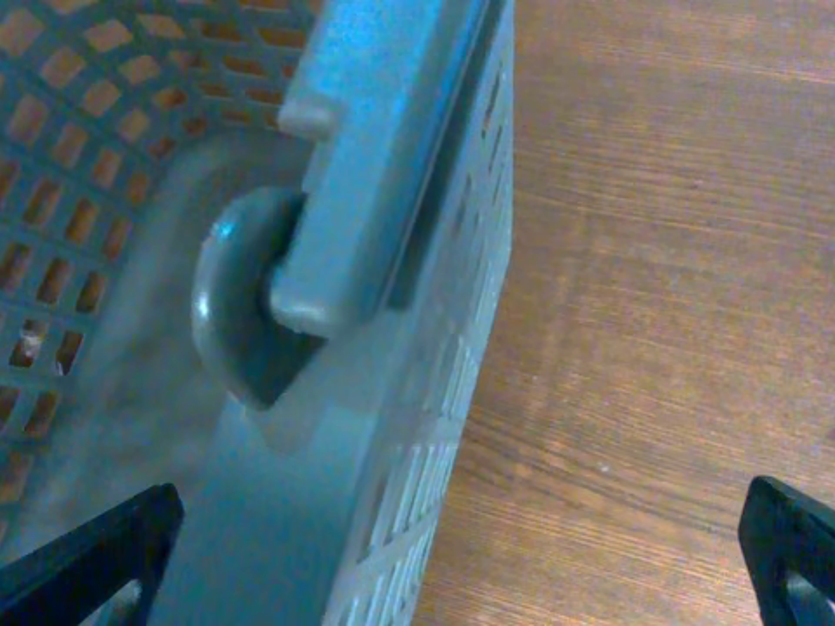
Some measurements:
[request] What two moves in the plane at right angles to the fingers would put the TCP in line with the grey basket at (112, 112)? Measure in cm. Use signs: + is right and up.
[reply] -20.2, +3.6
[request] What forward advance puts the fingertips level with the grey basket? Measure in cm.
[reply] 26.3
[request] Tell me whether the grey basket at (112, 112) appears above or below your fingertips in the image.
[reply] above
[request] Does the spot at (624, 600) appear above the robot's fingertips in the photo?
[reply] no
